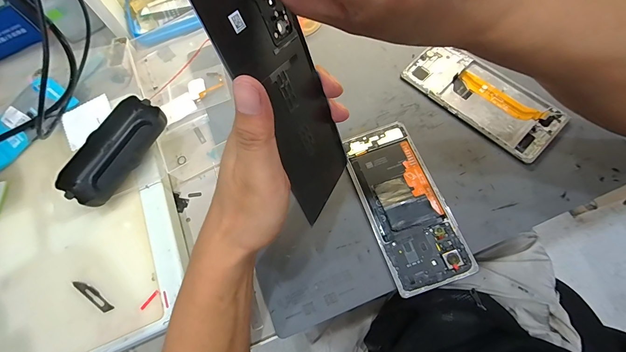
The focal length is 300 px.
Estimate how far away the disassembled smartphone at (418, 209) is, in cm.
28.5
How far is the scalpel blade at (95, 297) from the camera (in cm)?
26.1
